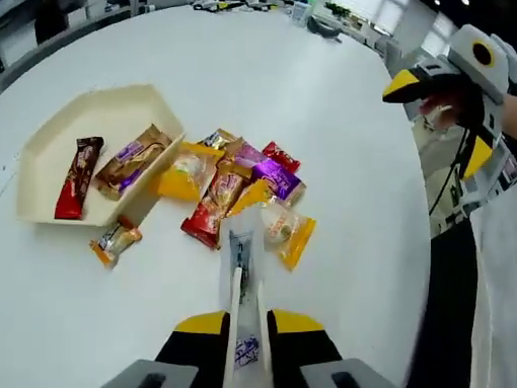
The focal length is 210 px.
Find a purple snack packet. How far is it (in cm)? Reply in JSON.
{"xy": [284, 182], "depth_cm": 20.2}
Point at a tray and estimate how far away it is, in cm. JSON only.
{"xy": [117, 113], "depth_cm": 21.8}
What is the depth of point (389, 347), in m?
0.157
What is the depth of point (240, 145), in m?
0.218
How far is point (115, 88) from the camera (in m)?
0.205
